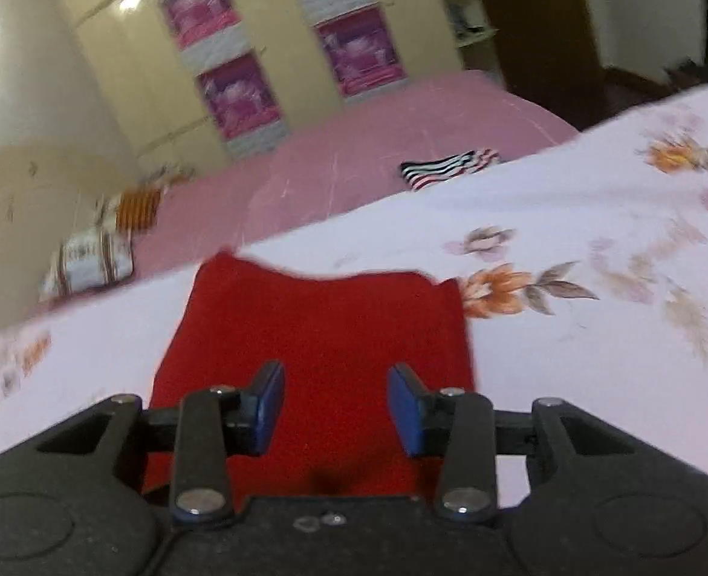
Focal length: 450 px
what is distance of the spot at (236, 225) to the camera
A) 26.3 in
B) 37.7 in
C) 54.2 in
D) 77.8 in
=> C) 54.2 in
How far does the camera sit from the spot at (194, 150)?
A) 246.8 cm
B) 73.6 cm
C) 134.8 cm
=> A) 246.8 cm
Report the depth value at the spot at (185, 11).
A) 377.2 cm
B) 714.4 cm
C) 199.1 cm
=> C) 199.1 cm
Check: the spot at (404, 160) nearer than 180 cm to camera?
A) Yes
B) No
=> A) Yes
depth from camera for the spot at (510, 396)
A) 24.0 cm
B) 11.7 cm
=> A) 24.0 cm
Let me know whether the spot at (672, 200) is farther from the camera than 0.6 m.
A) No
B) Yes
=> A) No
